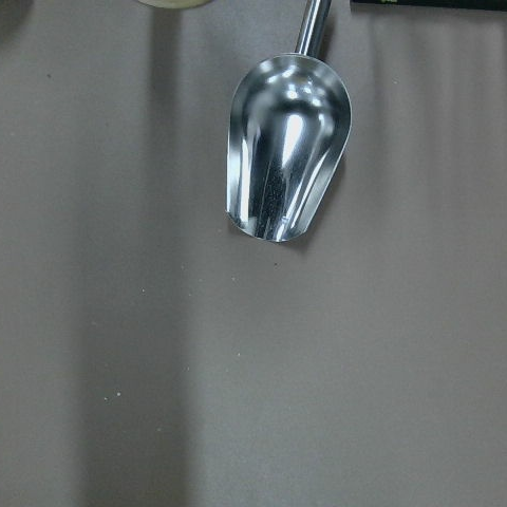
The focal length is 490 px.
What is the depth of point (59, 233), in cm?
40.7
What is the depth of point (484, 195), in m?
0.433
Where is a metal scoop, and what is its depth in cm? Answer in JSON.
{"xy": [292, 108], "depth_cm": 40.1}
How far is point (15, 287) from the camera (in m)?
0.401
